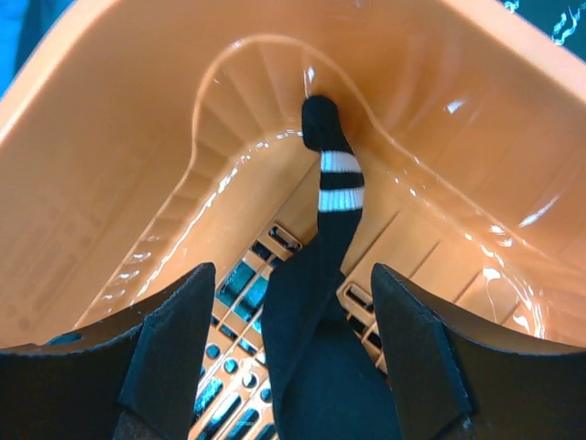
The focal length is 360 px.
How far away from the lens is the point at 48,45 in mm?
91

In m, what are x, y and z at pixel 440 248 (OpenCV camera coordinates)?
(0.094, 0.016, 0.232)

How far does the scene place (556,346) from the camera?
64mm

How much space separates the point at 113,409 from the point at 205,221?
17.9cm

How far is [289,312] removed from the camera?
0.222m

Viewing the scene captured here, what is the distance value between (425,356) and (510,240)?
151 mm

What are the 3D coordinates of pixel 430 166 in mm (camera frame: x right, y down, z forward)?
(72, -31, 192)

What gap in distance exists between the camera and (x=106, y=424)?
0.067m

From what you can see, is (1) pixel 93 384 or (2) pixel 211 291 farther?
(2) pixel 211 291

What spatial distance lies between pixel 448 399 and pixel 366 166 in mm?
174

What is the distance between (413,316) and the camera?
9.5cm

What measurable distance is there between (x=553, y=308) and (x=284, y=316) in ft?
0.545

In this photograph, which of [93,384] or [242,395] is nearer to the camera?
[93,384]

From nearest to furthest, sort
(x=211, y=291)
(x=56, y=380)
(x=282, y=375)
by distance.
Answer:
1. (x=56, y=380)
2. (x=211, y=291)
3. (x=282, y=375)

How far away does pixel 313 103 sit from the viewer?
0.181m

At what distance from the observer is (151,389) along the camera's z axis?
0.274 ft

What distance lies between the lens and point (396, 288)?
0.113 m
